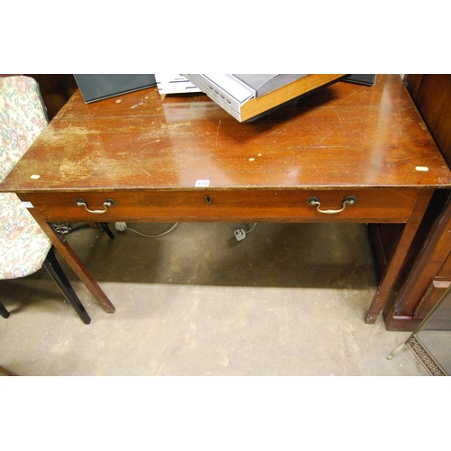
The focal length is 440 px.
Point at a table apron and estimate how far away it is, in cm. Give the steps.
Pixel: (227, 205)
Opposite edges: (22, 197), (411, 205)
Span in the image = sqrt((411 - 22)**2 + (205 - 197)**2) = 389 px
True span ~ 92.3 cm
Depth = focal length * true span / span in the image = 440 * 92.3 / 389 = 104.4 cm
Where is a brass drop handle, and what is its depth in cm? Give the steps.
Pixel: (332, 212)
Opposite edges: (308, 204), (356, 201)
Span in the image = sqrt((356 - 308)**2 + (204 - 201)**2) = 48 px
True span ~ 10.7 cm
Depth = focal length * true span / span in the image = 440 * 10.7 / 48 = 98.1 cm
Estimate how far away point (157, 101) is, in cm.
119.9
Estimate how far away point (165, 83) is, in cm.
117.2
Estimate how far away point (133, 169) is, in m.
1.02
